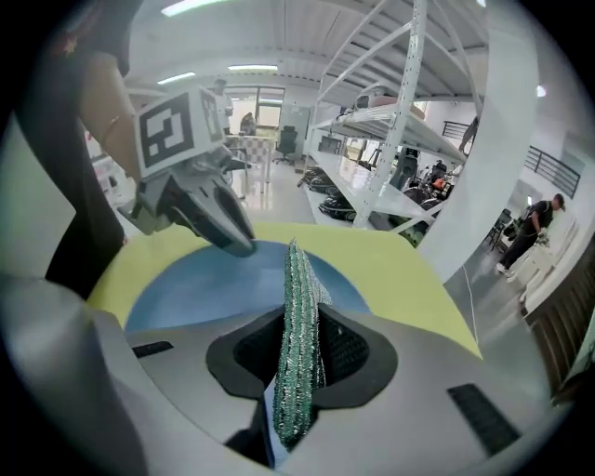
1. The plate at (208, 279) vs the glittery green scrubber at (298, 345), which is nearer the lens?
glittery green scrubber
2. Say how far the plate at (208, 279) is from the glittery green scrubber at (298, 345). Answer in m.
0.155
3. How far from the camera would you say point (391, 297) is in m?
0.188
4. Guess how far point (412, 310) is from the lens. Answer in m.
0.169
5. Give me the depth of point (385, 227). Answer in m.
1.162
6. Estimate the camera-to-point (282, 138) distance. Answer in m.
3.538
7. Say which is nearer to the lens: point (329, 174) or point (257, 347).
point (257, 347)
